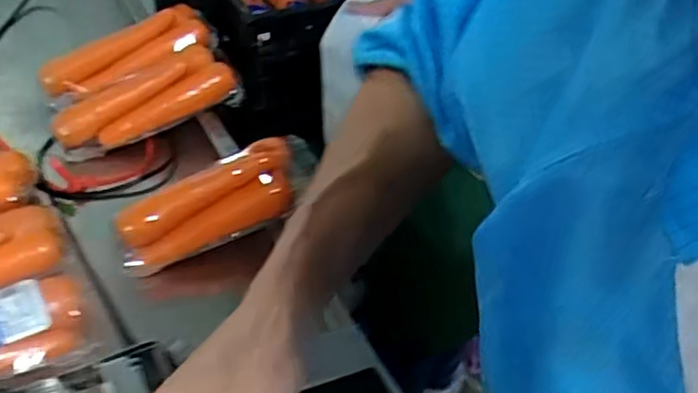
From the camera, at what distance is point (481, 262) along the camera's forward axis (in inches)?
12.96

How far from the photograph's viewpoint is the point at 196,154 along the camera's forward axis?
0.85 m

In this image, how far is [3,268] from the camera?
0.63 m

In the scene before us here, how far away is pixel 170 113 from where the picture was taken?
81.9 centimetres

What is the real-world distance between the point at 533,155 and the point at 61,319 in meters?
0.48

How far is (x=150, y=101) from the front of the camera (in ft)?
2.65

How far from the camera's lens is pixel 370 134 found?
373 mm

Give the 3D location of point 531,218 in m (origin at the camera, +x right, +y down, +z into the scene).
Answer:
(0.075, 0.009, 0.279)

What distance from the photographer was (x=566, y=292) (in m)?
0.28

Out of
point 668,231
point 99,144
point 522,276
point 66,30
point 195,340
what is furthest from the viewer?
point 66,30

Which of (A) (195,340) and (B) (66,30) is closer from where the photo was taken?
(A) (195,340)

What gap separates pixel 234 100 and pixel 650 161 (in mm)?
674

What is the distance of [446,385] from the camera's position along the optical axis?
4.838 feet

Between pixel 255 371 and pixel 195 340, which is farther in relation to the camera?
pixel 195 340

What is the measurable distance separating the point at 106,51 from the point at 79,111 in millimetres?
102

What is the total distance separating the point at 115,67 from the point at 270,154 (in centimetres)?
28.4

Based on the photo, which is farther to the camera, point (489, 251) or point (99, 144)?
point (99, 144)

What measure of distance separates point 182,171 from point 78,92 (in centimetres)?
16.1

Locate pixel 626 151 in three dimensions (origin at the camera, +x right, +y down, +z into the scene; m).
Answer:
(0.098, -0.016, 0.239)

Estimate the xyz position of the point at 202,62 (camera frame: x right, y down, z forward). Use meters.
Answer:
(-0.181, -0.165, 0.835)

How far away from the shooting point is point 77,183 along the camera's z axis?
74.8cm

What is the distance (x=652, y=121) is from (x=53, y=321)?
21.11 inches

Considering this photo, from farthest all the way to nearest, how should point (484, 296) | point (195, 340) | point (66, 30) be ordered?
point (66, 30) > point (195, 340) > point (484, 296)
